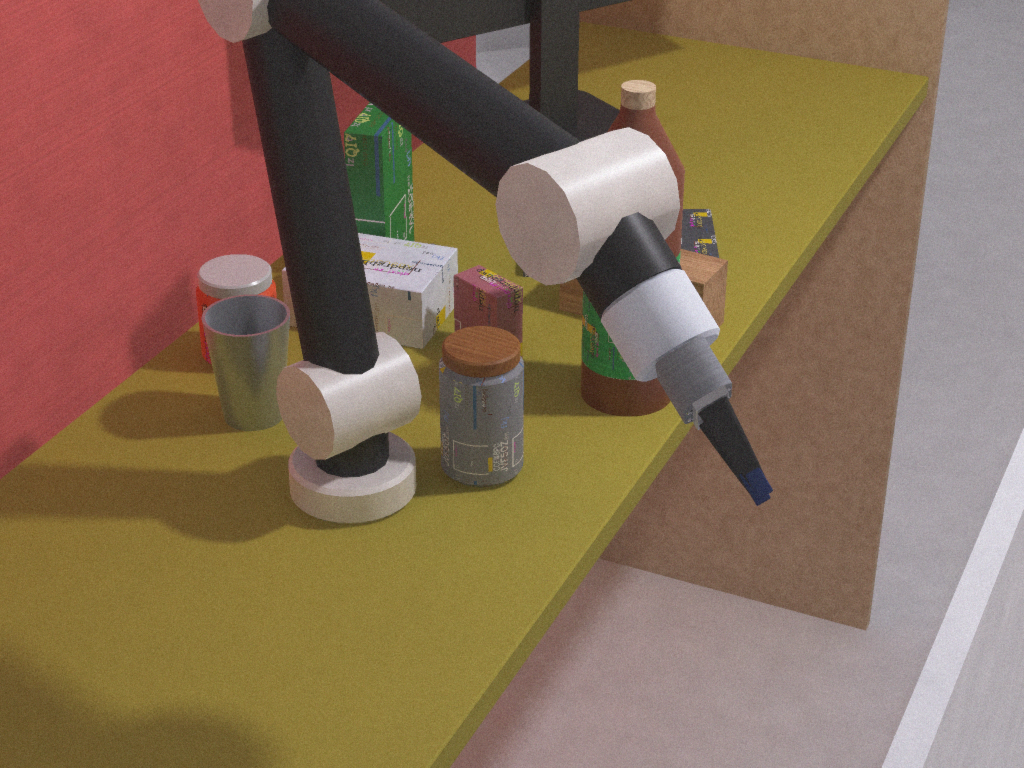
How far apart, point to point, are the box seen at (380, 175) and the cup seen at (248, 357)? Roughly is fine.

0.3 m.

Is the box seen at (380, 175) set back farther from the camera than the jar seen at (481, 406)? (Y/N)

Y.

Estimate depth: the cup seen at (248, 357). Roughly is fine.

1.7 m.

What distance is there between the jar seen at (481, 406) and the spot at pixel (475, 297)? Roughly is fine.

0.2 m.

